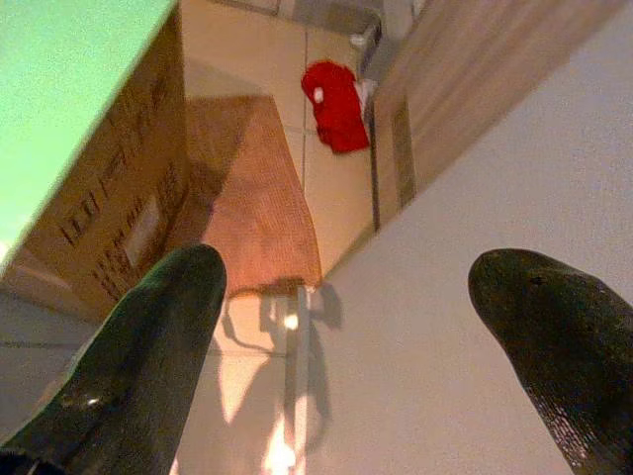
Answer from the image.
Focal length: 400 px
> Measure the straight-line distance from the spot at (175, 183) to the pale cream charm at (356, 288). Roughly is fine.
Not in frame.
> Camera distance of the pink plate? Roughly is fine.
No pink plate visible.
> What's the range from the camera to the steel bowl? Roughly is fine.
Can't see any steel bowl.
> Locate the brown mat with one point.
(247, 198)
